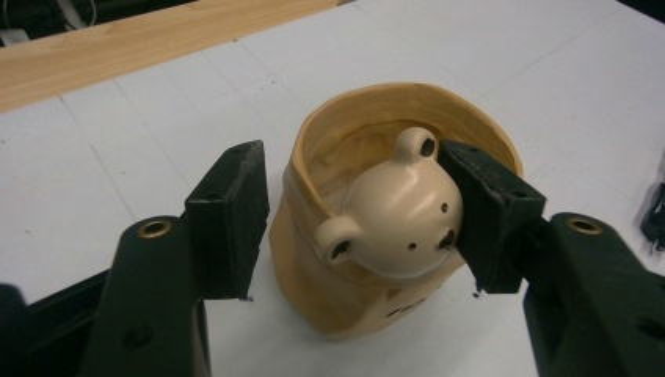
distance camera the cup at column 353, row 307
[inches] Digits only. 4.7
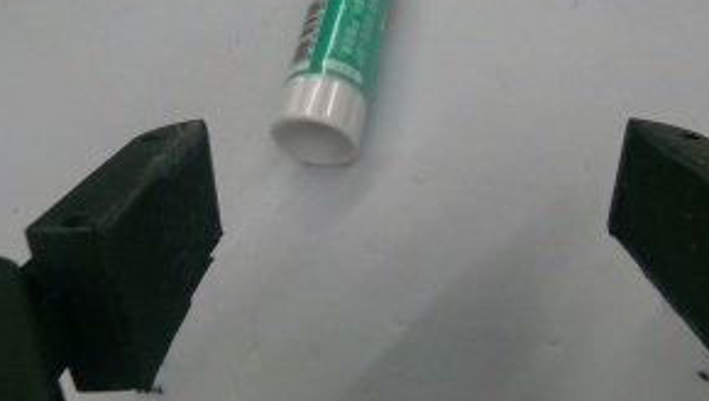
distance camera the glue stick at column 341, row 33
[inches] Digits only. 6.0
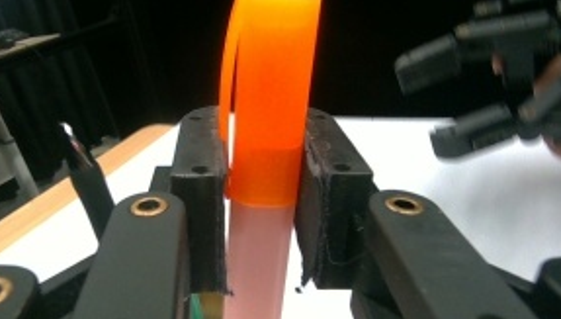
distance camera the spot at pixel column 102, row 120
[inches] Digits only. 91.6
